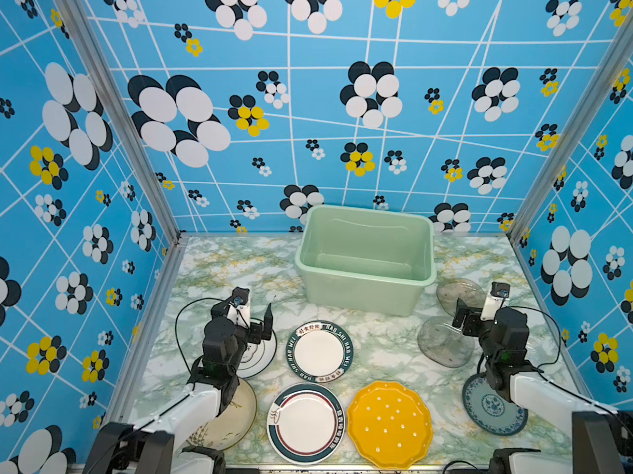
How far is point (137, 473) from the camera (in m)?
0.426
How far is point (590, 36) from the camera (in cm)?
80.0
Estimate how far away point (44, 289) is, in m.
0.707
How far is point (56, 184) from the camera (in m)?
0.735
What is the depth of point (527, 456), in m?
0.620
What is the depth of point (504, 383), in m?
0.657
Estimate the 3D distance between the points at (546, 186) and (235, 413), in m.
1.081
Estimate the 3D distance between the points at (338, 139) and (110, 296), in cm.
73.9
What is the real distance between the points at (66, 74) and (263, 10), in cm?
44.4
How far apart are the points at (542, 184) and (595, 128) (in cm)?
19.5
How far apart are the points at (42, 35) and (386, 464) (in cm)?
109.6
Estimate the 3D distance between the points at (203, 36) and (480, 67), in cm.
65.0
